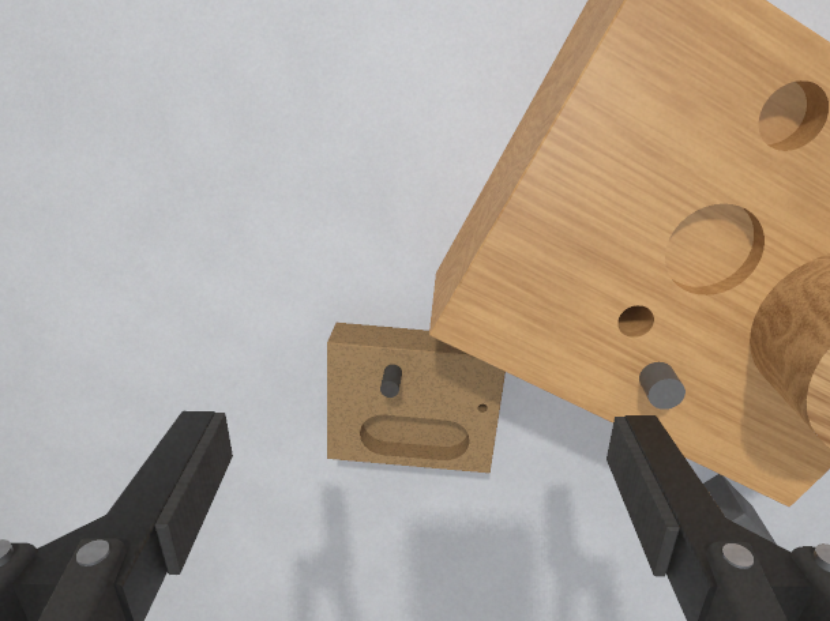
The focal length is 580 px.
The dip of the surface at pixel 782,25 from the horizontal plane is 1°.
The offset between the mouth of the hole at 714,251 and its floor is 0.3 inches.
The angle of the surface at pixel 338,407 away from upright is 90°.
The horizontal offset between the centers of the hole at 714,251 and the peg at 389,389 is 4.6 inches.
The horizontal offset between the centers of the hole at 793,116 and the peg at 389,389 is 5.9 inches.
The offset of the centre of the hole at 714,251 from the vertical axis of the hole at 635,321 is 1.2 inches.
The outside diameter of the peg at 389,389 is 0.3 inches.
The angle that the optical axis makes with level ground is 65°.
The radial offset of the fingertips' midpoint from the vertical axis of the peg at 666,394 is 2.9 inches.
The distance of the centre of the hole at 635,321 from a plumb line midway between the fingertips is 2.4 inches.
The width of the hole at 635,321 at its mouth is 0.4 inches.
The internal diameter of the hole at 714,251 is 1.1 inches.
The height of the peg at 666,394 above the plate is 0.4 inches.
